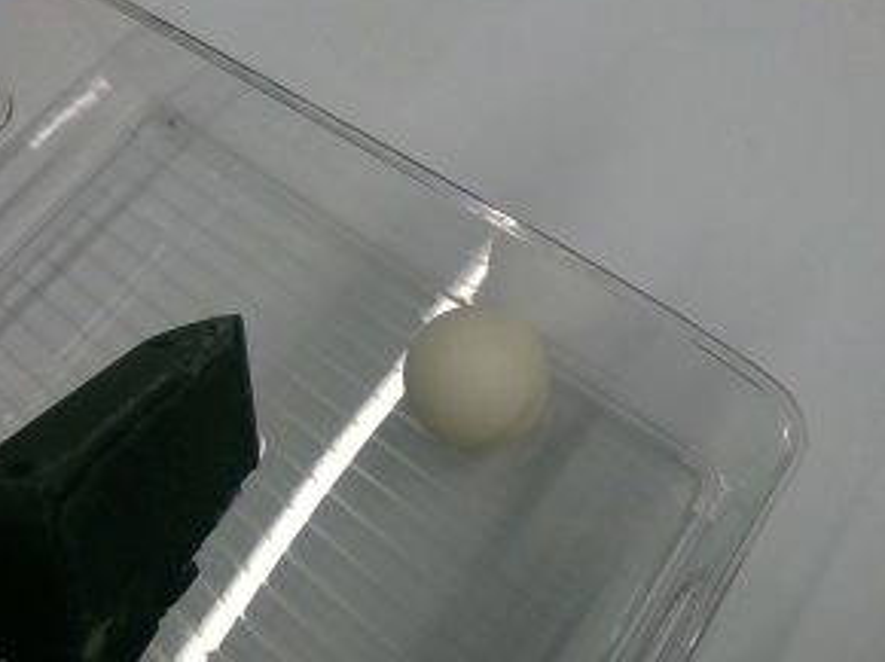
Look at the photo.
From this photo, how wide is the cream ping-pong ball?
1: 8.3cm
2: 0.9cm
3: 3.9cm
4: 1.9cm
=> 3
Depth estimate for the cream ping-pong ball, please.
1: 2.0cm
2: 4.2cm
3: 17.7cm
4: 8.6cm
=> 3
